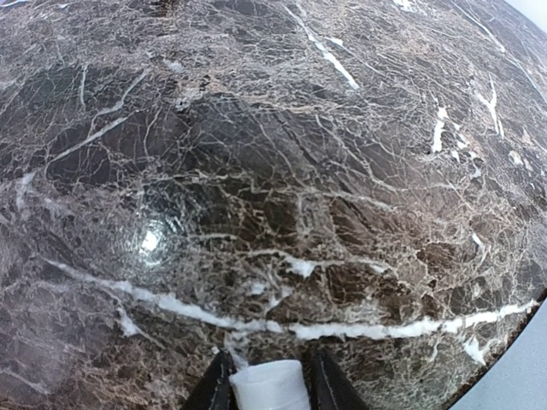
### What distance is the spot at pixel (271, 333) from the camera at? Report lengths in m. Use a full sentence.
The distance from the camera to the spot at pixel (271, 333) is 0.101 m.

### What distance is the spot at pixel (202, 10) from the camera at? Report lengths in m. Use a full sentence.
The distance from the camera to the spot at pixel (202, 10) is 0.161 m.

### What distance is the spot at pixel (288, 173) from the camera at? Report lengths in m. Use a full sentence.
The distance from the camera to the spot at pixel (288, 173) is 0.124 m.

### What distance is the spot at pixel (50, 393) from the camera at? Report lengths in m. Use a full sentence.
The distance from the camera to the spot at pixel (50, 393) is 0.081 m.

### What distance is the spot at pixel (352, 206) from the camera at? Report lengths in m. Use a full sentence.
The distance from the camera to the spot at pixel (352, 206) is 0.122 m.

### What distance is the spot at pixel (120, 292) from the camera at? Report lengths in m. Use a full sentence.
The distance from the camera to the spot at pixel (120, 292) is 0.101 m.

